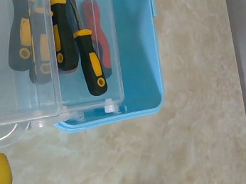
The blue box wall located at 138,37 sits 358 mm from the camera.
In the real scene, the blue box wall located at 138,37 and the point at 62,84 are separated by 153 mm, point to point.
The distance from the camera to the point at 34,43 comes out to 212 mm.
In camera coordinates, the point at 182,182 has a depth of 465 mm.
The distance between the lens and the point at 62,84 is 238 mm.
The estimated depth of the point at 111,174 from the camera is 368 mm.
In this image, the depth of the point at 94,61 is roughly 253 mm.
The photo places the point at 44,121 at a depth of 177 mm.
